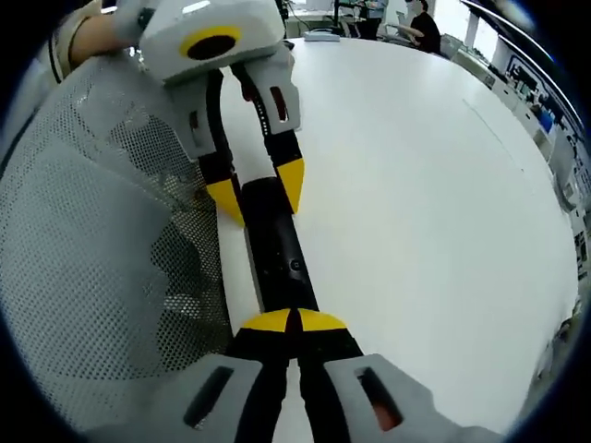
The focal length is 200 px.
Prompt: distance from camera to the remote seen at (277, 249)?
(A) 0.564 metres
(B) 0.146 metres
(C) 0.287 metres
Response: B

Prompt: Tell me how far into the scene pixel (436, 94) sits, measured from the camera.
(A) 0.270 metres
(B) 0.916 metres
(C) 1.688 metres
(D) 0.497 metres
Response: A

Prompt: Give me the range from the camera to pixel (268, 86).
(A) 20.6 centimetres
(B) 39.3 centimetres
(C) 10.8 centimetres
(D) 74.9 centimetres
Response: C

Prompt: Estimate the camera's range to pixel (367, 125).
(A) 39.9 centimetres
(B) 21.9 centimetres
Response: B

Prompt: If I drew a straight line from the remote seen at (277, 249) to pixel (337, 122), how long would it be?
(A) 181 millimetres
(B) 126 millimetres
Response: A

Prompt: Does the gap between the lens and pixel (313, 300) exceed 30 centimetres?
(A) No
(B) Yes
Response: A

